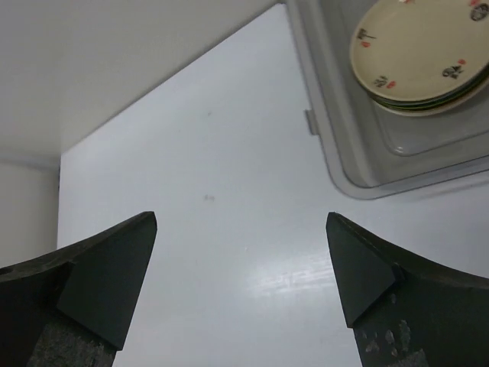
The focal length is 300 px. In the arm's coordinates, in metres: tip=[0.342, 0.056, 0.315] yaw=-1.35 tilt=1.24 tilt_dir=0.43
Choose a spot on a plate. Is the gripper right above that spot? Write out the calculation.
Plate: pixel (416, 50)
Where the gripper would land: (368, 255)
Error right in the image: about 0.096 m
Error up in the image: about 0.230 m
Image right, in the arm's axes = (cos(yaw), sin(yaw)) = (cos(-1.35), sin(-1.35)) = (0.219, -0.976)
Image up, in the arm's axes = (-sin(yaw), cos(yaw)) = (0.976, 0.219)
Move = error right * image right + error up * image up = 0.096 * (0.219, -0.976) + 0.230 * (0.976, 0.219) = (0.246, -0.043) m
Target = tip + move = (0.342, 0.056) + (0.246, -0.043) = (0.588, 0.013) m
Distance to move = sqrt(0.246^2 + (-0.043)^2) = 0.250 m
Lined up (within 0.02 m)? 0.250 >= 0.02, so no
